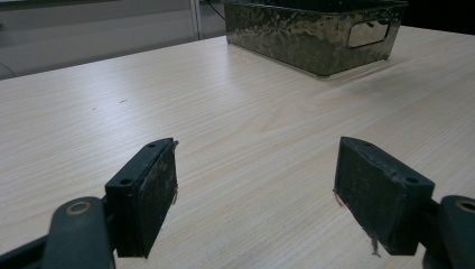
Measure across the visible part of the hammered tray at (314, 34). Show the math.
Actual span ≈ 28.6 cm
Edges: (226, 38), (394, 38)
Span in pixels = 394 − 226 = 168 px
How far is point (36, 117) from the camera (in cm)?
26.4
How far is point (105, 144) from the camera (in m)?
0.222
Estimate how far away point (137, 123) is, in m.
0.249
